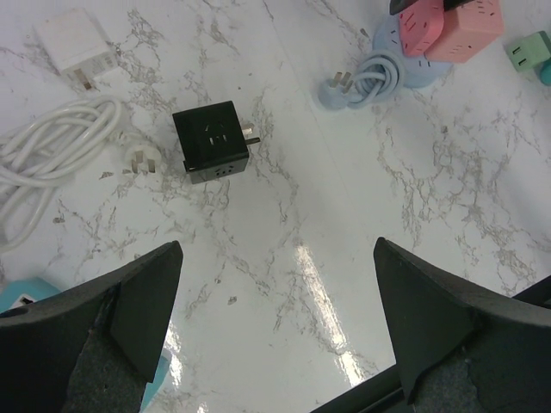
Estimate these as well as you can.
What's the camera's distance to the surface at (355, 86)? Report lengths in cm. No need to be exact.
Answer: Looks like 41 cm.
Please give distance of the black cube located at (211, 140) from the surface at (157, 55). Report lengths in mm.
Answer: approx 145 mm
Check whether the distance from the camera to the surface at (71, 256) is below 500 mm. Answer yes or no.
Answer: yes
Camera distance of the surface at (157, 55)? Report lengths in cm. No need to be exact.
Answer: Roughly 38 cm from the viewpoint.
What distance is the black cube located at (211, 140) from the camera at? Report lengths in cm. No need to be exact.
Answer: 31 cm.
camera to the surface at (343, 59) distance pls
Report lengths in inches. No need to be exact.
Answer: Estimated at 17 in.
